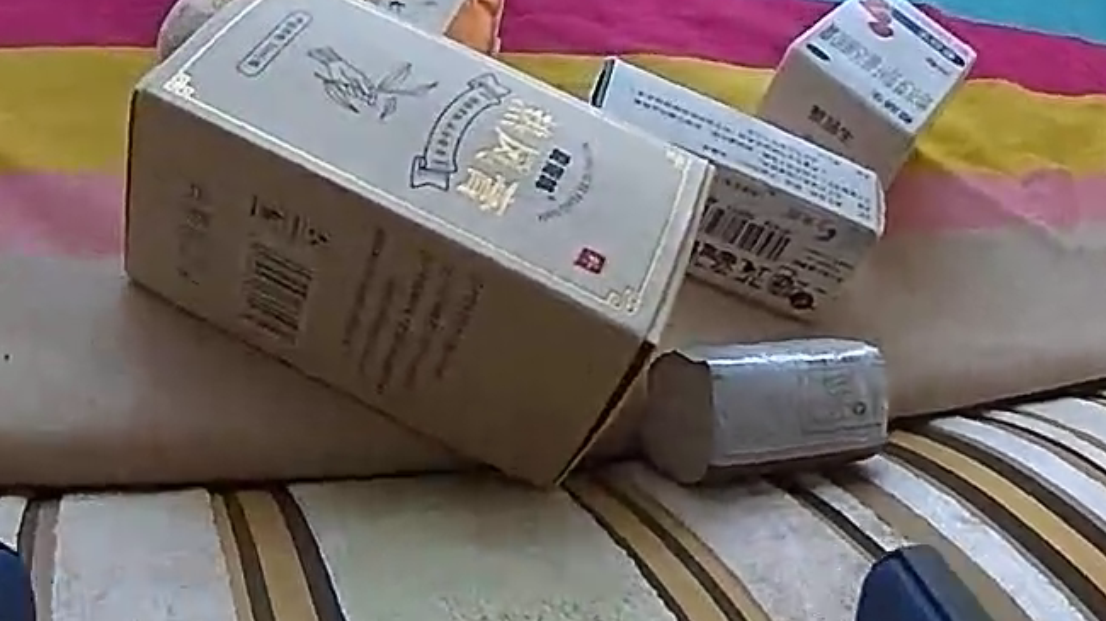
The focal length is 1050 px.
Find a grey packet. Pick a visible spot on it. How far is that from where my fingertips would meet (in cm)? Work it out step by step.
Where the fingertips would meet: pixel (440, 524), depth ≈ 13.1 cm
Grey packet: pixel (768, 409), depth ≈ 19.2 cm
Forward = object depth − fingertip depth = 19.2 − 13.1 = 6.1 cm
Right of the fingertips ≈ 6.2 cm
Down from the fingertips ≈ -0.5 cm
Straight-line distance = √(forward² + right² + down²) = √(6.1² + 6.2² + (-0.5)²) = 8.7 cm
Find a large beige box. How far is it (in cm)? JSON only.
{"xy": [410, 230], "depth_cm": 16.6}
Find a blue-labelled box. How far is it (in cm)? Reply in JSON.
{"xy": [870, 68], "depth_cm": 25.7}
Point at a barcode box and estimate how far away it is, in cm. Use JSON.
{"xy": [776, 188], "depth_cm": 22.3}
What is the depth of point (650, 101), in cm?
23.2
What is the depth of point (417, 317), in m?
0.176
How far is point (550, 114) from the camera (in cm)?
18.9
